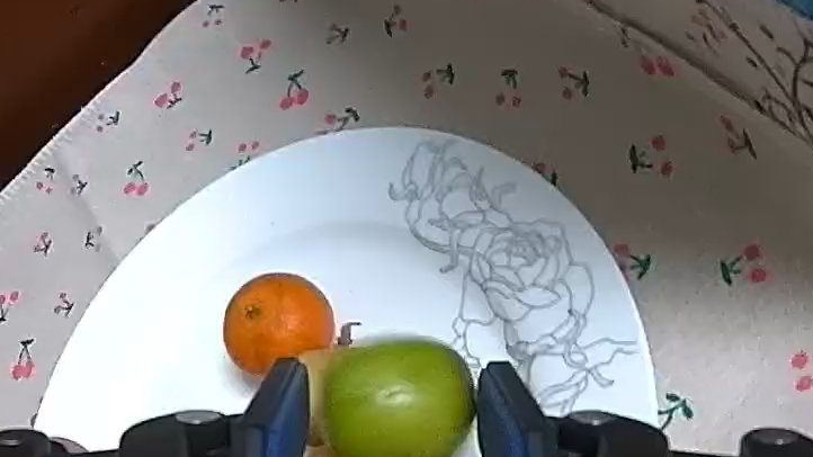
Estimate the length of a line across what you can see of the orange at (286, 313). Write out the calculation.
Physical size ≈ 3.1 cm
Edges: (224, 341), (324, 297)
Apparent size = √((324 − 224)² + (341 − 297)²) = 109 px
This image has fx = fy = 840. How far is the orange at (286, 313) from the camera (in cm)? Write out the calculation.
Distance = focal length × physical size / apparent size = 840 × 3.1 / 109 = 23.9 cm
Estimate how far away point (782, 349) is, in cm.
17.7
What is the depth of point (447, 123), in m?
0.271
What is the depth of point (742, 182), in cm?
19.5
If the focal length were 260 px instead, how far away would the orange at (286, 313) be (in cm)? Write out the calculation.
Distance = focal length × physical size / apparent size = 260 × 3.1 / 109 = 7.4 cm
